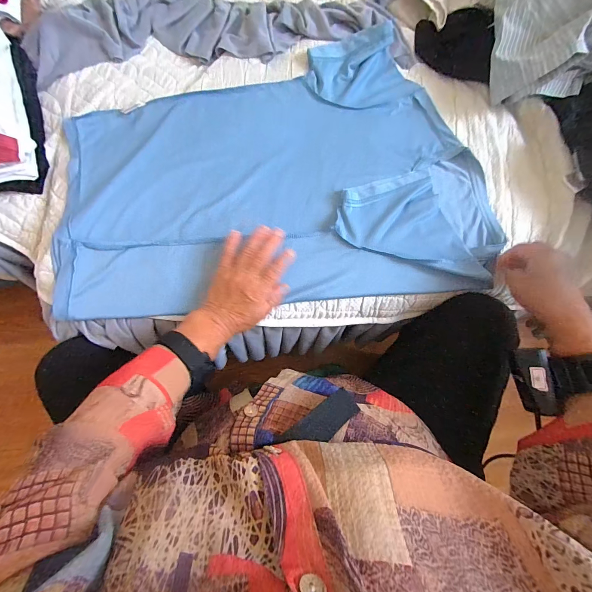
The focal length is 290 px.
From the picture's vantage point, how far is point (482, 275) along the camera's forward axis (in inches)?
15.70

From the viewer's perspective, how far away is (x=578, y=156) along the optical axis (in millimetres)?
418

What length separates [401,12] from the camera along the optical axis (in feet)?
1.649

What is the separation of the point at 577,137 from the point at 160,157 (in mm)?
627

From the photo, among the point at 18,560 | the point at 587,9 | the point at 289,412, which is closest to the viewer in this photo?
the point at 18,560

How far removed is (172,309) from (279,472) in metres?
0.285

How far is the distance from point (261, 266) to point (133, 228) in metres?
0.213

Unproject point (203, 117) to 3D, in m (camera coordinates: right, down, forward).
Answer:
(-0.147, -0.286, 0.463)

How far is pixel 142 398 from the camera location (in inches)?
11.23

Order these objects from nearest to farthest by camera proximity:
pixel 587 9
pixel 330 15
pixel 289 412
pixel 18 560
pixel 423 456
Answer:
pixel 18 560 < pixel 423 456 < pixel 289 412 < pixel 587 9 < pixel 330 15

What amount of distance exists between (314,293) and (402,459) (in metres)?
0.234

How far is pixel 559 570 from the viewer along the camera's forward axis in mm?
172

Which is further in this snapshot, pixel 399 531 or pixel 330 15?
pixel 330 15

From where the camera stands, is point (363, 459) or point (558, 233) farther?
point (558, 233)

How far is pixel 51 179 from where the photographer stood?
482mm

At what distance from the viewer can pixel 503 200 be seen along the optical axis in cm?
43.4

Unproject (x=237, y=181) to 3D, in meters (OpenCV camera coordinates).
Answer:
(-0.091, -0.180, 0.454)

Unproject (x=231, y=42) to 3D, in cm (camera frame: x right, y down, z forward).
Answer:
(-10.9, -43.3, 49.0)

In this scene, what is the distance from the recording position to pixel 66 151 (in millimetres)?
475

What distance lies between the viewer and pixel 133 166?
456mm

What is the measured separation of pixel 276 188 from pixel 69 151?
0.343 m

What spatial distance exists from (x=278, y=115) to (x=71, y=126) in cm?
33.9

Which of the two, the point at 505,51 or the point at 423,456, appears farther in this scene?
the point at 505,51
